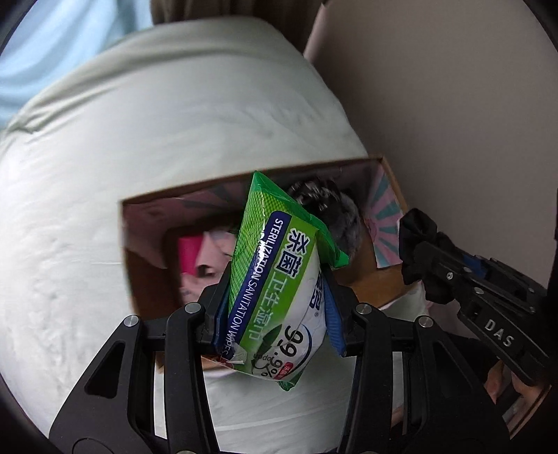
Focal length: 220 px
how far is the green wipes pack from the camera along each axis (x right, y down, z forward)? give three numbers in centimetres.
[-0.1, 4.4, 8.6]
